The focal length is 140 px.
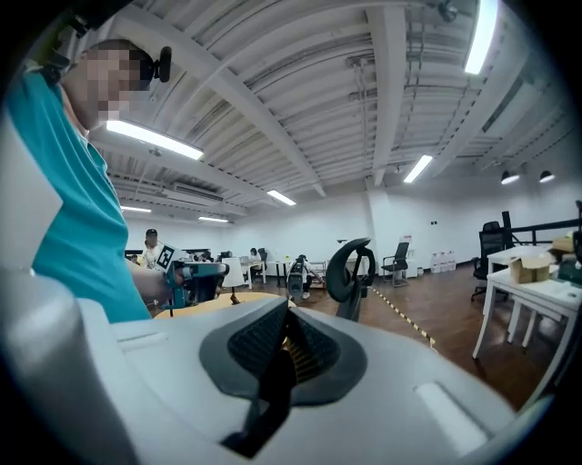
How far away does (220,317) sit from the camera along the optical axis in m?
0.07

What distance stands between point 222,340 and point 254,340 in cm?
2.4

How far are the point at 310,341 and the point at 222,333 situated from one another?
5.6 centimetres

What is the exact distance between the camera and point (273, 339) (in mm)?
85

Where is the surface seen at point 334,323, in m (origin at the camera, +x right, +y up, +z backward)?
(0.029, -0.062, -0.073)

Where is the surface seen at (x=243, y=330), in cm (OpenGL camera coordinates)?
(-2.5, -5.9, -6.3)

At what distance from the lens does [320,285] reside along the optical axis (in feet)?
10.82

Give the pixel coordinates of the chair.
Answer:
(396, 260)

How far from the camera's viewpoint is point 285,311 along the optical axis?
99mm

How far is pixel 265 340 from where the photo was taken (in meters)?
0.08

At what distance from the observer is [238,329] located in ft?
0.20

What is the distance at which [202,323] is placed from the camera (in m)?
0.06

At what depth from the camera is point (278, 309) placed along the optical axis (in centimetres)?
9.4
